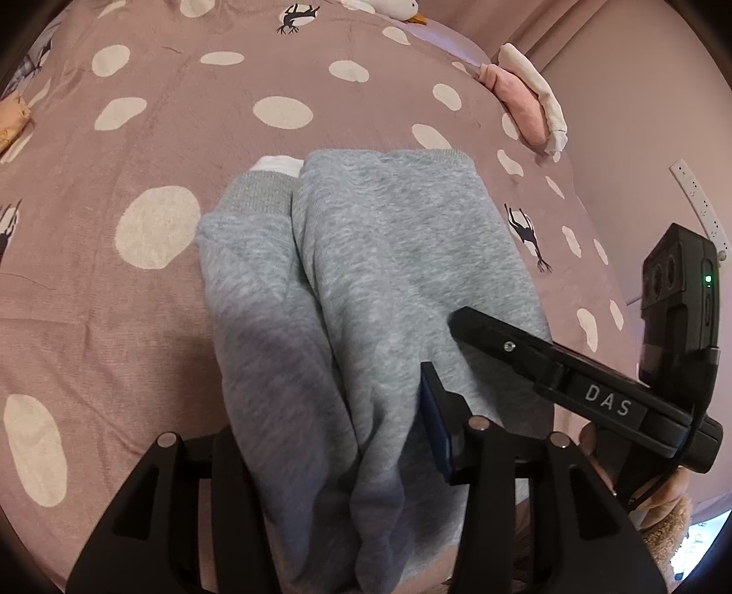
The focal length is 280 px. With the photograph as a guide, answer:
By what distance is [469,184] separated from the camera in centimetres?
16.1

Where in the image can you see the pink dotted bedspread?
(137, 137)

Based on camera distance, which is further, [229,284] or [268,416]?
[229,284]

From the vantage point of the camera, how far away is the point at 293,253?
0.13 metres

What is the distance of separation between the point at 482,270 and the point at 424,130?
0.29m

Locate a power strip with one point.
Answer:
(700, 201)

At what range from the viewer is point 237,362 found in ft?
0.28

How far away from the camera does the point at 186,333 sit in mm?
134

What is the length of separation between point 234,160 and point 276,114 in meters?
0.09

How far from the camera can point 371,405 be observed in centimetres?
9.8

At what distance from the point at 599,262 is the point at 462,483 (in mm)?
620

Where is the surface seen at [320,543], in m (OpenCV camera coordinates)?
(-0.015, 0.084, 0.073)

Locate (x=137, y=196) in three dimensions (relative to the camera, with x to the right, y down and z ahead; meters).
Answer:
(-0.163, -0.078, 0.146)

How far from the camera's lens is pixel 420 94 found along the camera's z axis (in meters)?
0.38

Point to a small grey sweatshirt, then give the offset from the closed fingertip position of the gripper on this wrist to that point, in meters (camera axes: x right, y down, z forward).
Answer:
(389, 274), offset (0.012, -0.048, -0.001)

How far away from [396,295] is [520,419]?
0.09 meters

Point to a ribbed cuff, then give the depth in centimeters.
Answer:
(256, 197), 13.9 centimeters

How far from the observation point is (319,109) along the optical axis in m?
0.27

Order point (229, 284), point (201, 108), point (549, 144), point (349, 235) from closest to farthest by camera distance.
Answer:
point (229, 284) < point (349, 235) < point (201, 108) < point (549, 144)

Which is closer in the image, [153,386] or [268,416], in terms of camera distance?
[268,416]

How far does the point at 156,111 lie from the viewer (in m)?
0.18
